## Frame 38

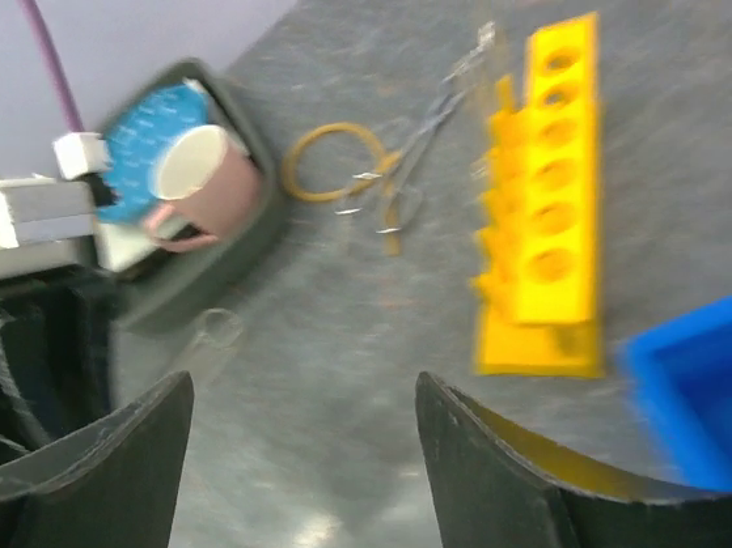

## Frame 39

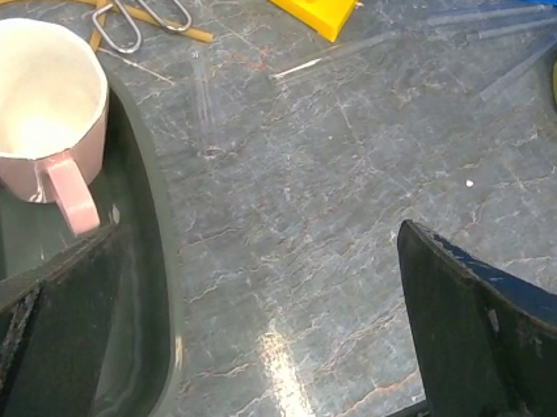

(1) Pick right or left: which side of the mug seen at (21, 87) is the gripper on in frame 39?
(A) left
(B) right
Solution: B
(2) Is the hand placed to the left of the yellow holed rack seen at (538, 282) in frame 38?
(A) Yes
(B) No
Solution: A
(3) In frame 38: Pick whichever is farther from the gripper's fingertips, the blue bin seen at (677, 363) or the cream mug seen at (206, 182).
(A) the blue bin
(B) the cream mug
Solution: B
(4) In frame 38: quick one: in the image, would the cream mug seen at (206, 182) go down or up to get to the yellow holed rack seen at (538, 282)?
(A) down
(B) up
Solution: A
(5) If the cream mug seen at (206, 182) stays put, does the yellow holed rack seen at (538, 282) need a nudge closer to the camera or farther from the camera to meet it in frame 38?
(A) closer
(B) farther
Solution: B
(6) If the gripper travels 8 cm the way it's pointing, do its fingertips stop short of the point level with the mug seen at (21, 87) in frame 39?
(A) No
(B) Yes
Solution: B
